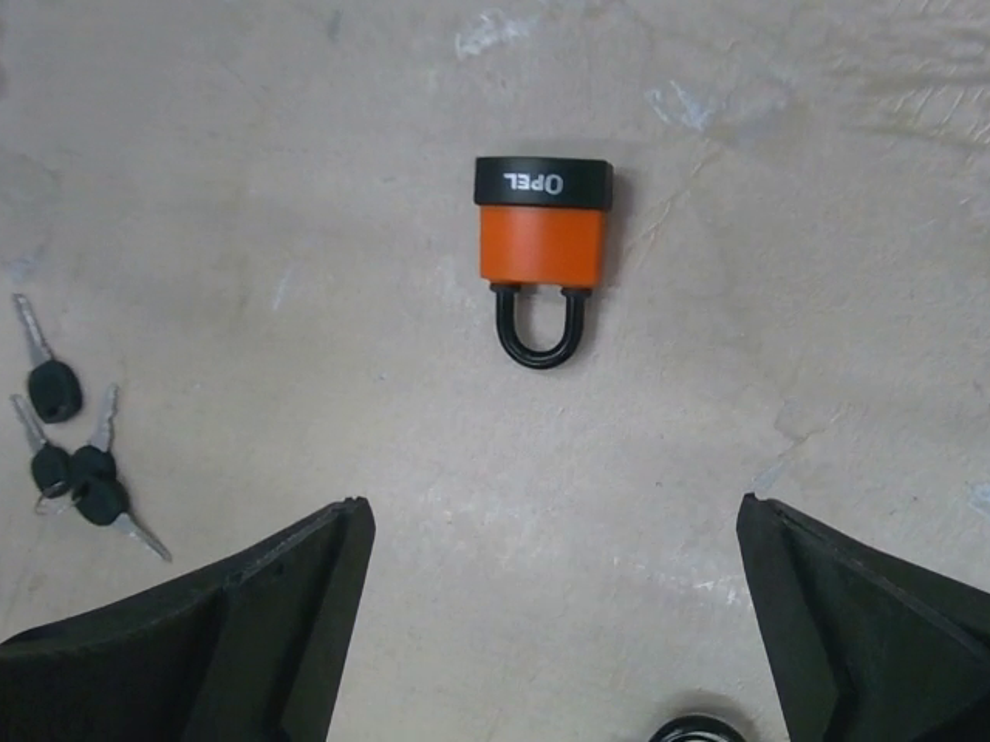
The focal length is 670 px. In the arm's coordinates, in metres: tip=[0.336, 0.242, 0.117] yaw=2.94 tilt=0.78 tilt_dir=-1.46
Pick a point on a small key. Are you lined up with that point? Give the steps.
Small key: pixel (53, 379)
Going straight down, the gripper lands at: (637, 475)
Error right in the image ≈ -0.269 m
Error up in the image ≈ 0.035 m
Image right, in the arm's axes = (cos(yaw), sin(yaw)) = (cos(2.94), sin(2.94)) = (-0.980, 0.200)
Image up, in the arm's axes = (-sin(yaw), cos(yaw)) = (-0.200, -0.980)
Move = error right × image right + error up × image up = -0.269 × (-0.980, 0.200) + 0.035 × (-0.200, -0.980) = (0.257, -0.088) m
Goal = tip + move = (0.336, 0.242) + (0.257, -0.088) = (0.593, 0.154) m
Length of the move = √(0.257² + (-0.088)²) = 0.272 m
Lined up (within 0.02 m)? 0.272 ≥ 0.02, so no
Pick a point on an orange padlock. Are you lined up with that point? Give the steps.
Orange padlock: pixel (540, 194)
Going straight down, the gripper lands at: (637, 475)
Error right in the image ≈ -0.026 m
Error up in the image ≈ 0.096 m
Image right, in the arm's axes = (cos(yaw), sin(yaw)) = (cos(2.94), sin(2.94)) = (-0.980, 0.200)
Image up, in the arm's axes = (-sin(yaw), cos(yaw)) = (-0.200, -0.980)
Move = error right × image right + error up × image up = -0.026 × (-0.980, 0.200) + 0.096 × (-0.200, -0.980) = (0.006, -0.099) m
Goal = tip + move = (0.336, 0.242) + (0.006, -0.099) = (0.342, 0.143) m
Length of the move = √(0.006² + (-0.099)²) = 0.099 m
Lined up (within 0.02 m)? 0.099 ≥ 0.02, so no
